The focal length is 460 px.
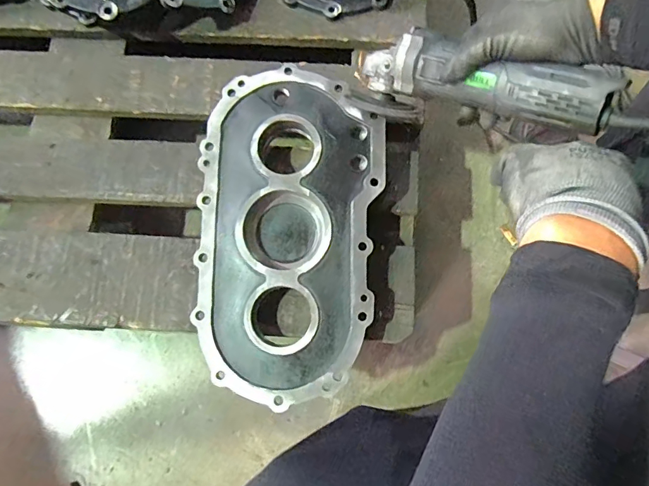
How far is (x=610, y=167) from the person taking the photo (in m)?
0.287

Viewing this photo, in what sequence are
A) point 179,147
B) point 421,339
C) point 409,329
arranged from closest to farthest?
point 409,329 → point 179,147 → point 421,339

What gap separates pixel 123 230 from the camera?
28.42 inches

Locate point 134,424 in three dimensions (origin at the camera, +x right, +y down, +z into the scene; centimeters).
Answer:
(-28.4, 27.3, 70.6)

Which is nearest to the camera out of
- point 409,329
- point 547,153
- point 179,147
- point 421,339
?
point 547,153

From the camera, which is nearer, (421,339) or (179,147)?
(179,147)

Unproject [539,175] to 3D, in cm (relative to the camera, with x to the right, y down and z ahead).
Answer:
(14.3, -4.5, 29.4)

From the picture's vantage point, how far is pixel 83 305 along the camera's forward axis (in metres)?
0.599

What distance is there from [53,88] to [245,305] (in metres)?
0.417

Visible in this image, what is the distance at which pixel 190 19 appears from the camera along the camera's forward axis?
66.2 cm

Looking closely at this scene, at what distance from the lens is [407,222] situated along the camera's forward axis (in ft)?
1.983

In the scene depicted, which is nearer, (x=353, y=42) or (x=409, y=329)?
(x=409, y=329)

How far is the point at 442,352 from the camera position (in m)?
0.704

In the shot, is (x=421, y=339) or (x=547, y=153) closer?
(x=547, y=153)

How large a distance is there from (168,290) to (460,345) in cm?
43.6

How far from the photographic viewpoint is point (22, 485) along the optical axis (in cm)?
69.7

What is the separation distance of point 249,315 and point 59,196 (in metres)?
0.309

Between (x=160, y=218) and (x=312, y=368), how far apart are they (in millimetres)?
364

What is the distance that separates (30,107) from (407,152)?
52.4 cm

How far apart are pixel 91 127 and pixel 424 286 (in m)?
0.545

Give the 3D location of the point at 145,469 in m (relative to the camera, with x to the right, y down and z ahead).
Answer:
(-0.263, 0.335, 0.695)

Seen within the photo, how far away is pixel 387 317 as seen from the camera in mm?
573

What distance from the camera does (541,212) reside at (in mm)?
260
